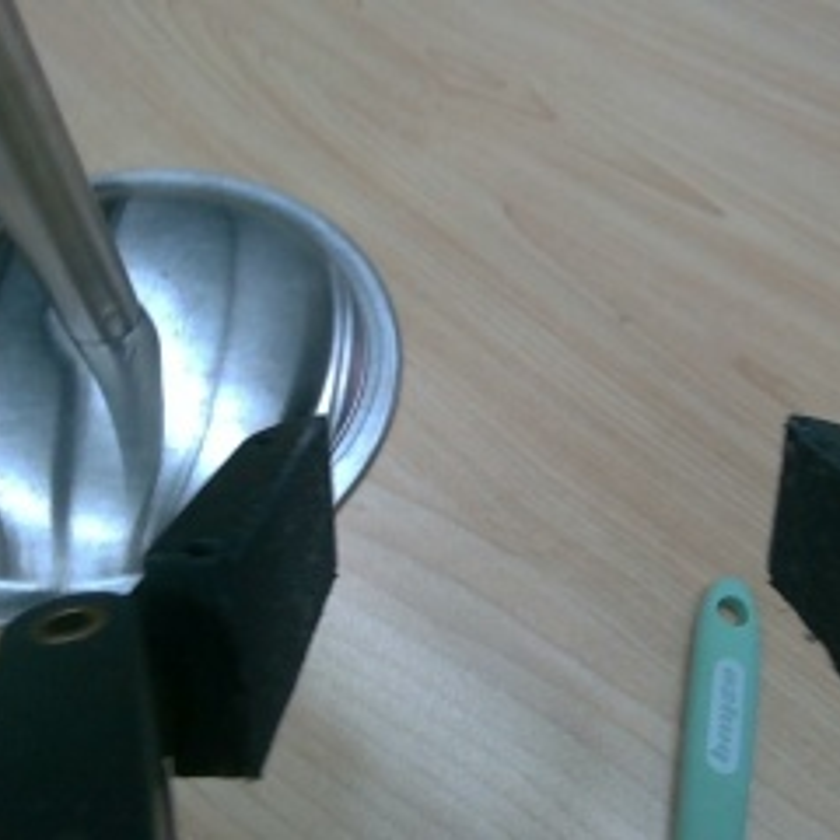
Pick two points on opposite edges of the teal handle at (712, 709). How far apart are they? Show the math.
Physical span ≈ 1.5 cm
Edge pixels: (686, 707), (752, 713)
Apparent span = √((752 - 686)² + (713 - 707)²) = 66 px
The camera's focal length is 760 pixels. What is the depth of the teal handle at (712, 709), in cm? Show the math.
Distance from the camera = focal length · physical span / apparent span = 760 · 1.5 / 66 = 17.3 cm
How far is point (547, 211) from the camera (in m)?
0.252
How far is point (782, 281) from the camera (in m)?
0.245
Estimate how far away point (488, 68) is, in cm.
29.4
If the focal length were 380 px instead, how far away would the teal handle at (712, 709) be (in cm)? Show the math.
Distance from the camera = focal length · physical span / apparent span = 380 · 1.5 / 66 = 8.6 cm
